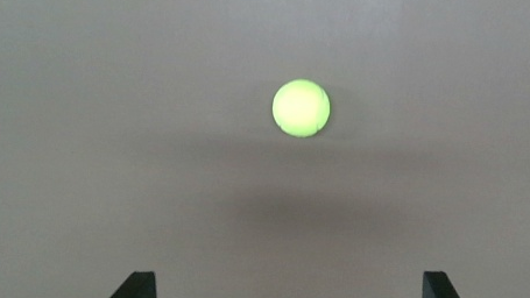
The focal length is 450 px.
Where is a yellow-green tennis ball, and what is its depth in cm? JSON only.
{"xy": [301, 106], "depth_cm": 50.7}
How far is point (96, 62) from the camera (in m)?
0.554
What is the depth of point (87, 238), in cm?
58.4
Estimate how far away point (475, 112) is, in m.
0.553
